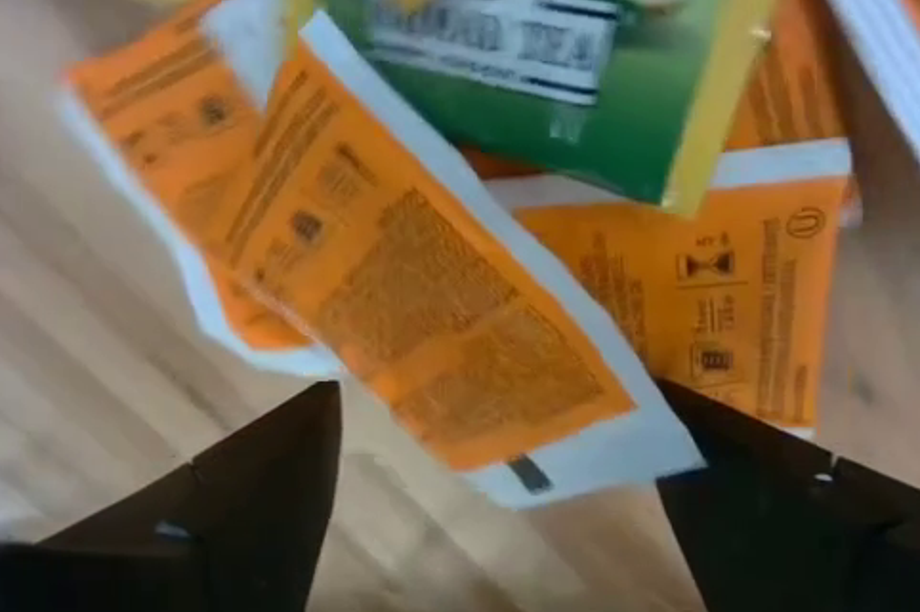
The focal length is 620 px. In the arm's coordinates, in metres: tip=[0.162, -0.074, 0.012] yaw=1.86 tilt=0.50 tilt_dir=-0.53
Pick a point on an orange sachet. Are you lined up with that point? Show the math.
Orange sachet: pixel (434, 313)
Spot straight below the gripper: (540, 337)
Offset right in the picture ≈ -0.007 m
Offset up in the picture ≈ 0.032 m
Picture right, in the arm's axes = (cos(yaw), sin(yaw)) = (cos(1.86), sin(1.86)) = (-0.285, 0.958)
Picture up, in the arm's axes = (-sin(yaw), cos(yaw)) = (-0.958, -0.285)
Move = offset right × picture right + offset up × picture up = -0.007 × (-0.285, 0.958) + 0.032 × (-0.958, -0.285) = (-0.029, -0.016) m
Target = tip + move = (0.162, -0.074) + (-0.029, -0.016) = (0.133, -0.090) m
Length of the move = √((-0.029)² + (-0.016)²) = 0.033 m
Lined up (within 0.02 m)? 0.033 ≥ 0.02, so no
